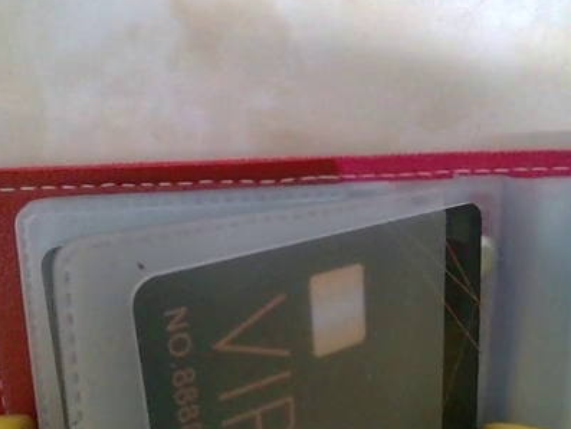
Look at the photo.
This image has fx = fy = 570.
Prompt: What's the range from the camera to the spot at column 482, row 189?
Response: About 8.7 cm.

